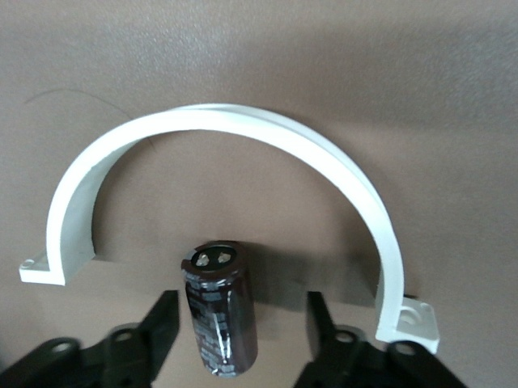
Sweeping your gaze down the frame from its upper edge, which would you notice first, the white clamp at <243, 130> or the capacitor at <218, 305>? the white clamp
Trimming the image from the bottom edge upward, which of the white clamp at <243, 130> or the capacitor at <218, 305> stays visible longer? the white clamp
